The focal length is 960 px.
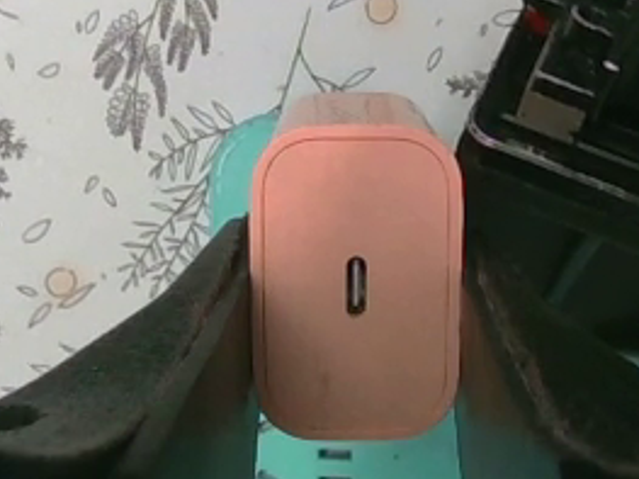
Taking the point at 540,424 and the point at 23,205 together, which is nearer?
the point at 540,424

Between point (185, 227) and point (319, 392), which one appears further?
point (185, 227)

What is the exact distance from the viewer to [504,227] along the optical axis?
0.173 metres

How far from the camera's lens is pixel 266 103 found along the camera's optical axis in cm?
24.4

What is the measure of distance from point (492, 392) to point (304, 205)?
45 millimetres

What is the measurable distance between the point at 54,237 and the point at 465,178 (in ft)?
0.439

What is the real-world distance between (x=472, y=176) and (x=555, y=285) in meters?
0.042

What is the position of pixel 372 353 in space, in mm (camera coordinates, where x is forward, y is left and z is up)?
(124, -7, -14)

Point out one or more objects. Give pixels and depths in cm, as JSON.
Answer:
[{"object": "pink plug", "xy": [358, 239], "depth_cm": 12.3}]

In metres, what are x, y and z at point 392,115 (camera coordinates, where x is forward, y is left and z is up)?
(0.132, -0.010, 0.017)

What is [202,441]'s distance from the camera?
0.074 m

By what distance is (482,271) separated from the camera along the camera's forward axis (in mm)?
121

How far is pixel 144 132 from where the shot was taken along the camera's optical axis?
243 millimetres

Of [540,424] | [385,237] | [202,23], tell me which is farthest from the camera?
[202,23]

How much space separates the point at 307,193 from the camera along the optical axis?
0.122 m

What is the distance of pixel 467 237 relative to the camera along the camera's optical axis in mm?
135

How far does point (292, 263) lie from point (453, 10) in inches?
5.54

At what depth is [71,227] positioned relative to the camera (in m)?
0.246
